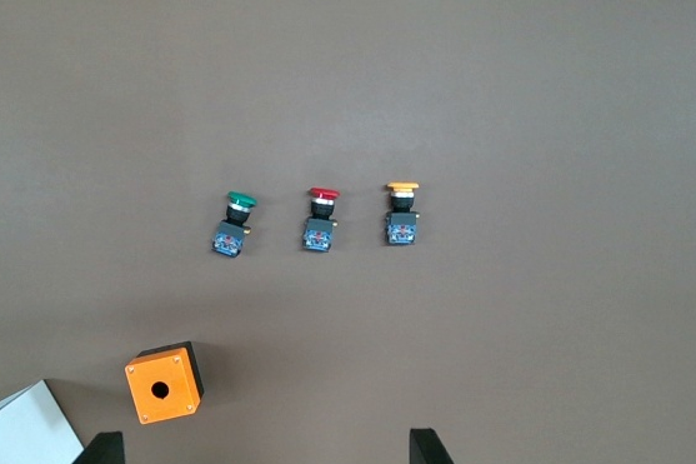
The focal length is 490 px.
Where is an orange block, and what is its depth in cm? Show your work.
Location: (164, 379)
Endpoints: (155, 349), (174, 416)
Size in the image = √((174 - 155)² + (416 - 349)²) = 70 px
True size ≈ 8.7 cm
Depth = focal length · true size / size in the image = 490 · 8.7 / 70 = 60.9 cm
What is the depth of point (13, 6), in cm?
60.1
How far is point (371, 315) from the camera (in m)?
0.65
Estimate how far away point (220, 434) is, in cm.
66.8
